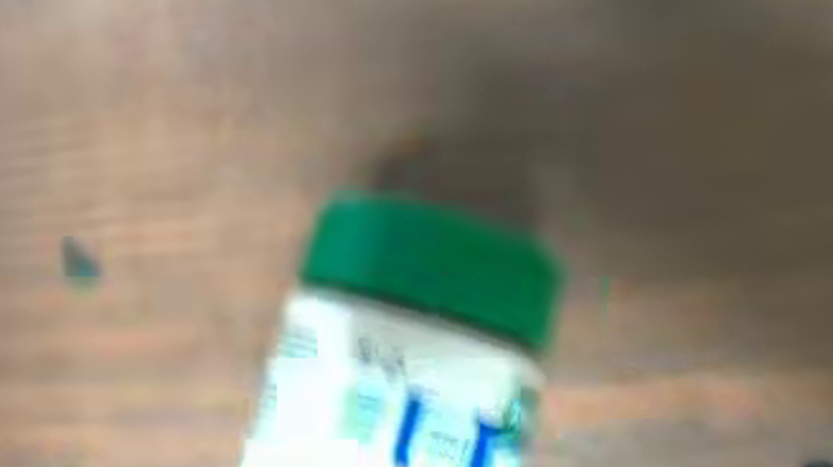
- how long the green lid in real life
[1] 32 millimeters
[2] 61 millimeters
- [2] 61 millimeters
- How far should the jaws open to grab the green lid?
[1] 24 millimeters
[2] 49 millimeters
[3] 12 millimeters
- [1] 24 millimeters
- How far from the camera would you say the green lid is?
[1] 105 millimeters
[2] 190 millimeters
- [2] 190 millimeters
